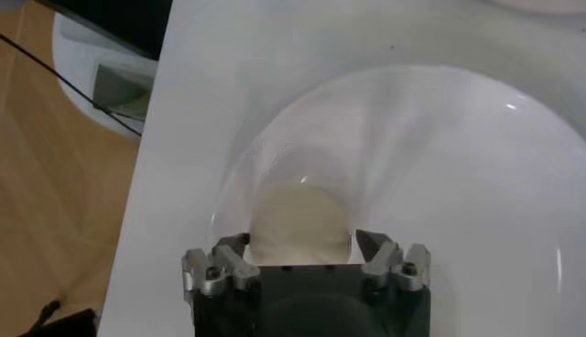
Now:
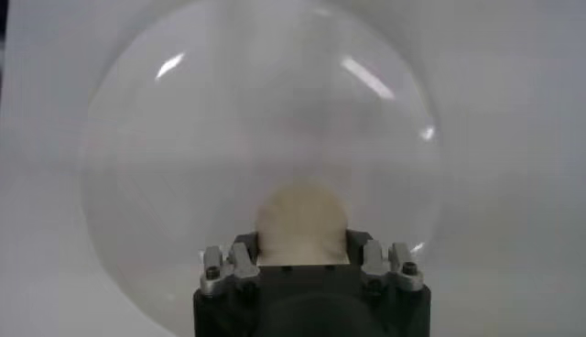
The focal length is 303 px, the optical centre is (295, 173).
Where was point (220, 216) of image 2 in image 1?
hidden
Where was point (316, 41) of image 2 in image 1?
[486, 128]
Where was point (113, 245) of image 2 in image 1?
hidden
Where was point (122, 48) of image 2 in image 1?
[262, 105]
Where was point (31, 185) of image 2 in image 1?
[154, 235]
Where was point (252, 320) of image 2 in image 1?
on the gripper
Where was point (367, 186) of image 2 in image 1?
[518, 307]
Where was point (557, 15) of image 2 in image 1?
out of view
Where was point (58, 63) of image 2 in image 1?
[197, 114]
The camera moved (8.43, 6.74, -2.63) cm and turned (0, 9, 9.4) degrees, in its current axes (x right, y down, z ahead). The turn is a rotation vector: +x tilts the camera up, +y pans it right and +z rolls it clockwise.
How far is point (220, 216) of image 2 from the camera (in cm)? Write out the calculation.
Match in image 1: hidden, so can't triangulate
Estimated depth ≈ 28.1 cm
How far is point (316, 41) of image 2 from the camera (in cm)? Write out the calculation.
Match in image 1: (486, 128)
Lens distortion: small
With the camera's turn undone = (486, 128) rotated by (0, -9, -9.4) degrees = (416, 107)
Parallax in x = 416 - 316 = 100 px
Pixels from centre = 416 - 295 = 121 px
Depth = (focal length · move right - pixels from centre · move ahead) / parallax = (303 · 8.43 - 121 · (-2.63)) / 100 = (2554.29 - (-318.23)) / 100 = 2872.52 / 100 = 28.7 cm
